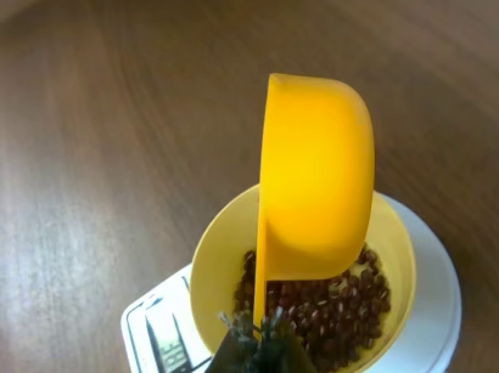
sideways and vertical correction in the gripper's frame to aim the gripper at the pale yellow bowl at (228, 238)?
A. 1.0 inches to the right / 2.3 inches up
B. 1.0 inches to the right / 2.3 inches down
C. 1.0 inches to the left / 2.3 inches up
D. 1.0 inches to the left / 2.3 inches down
D
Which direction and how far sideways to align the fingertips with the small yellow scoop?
0.5 inches to the right
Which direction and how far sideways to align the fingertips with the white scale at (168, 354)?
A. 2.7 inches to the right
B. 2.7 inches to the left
B
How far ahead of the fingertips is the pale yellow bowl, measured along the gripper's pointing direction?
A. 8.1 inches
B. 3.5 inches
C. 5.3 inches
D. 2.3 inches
C
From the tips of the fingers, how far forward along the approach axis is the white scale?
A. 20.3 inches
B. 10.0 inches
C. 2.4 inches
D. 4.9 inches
D
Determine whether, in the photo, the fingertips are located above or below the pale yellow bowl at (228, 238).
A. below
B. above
A
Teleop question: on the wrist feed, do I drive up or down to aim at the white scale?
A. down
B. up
A
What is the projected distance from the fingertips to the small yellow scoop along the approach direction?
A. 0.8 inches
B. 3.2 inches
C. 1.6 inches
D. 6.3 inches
A
